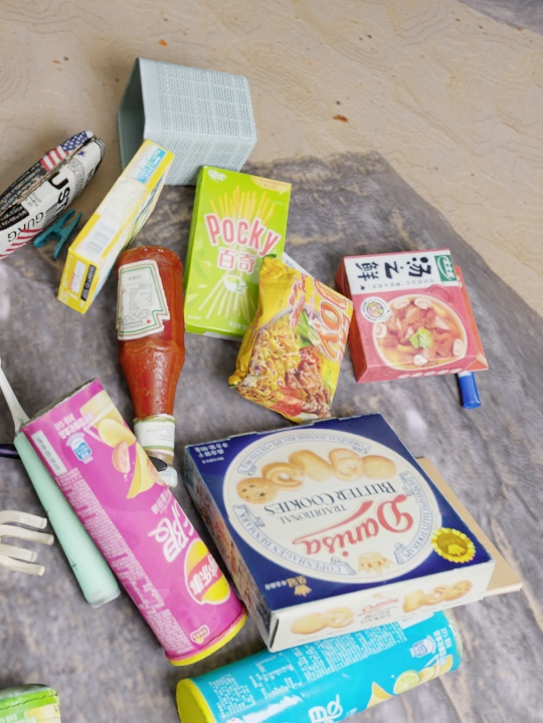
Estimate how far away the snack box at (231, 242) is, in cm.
84.1
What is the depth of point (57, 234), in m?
0.829
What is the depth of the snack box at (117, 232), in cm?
80.6
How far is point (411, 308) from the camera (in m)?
0.828
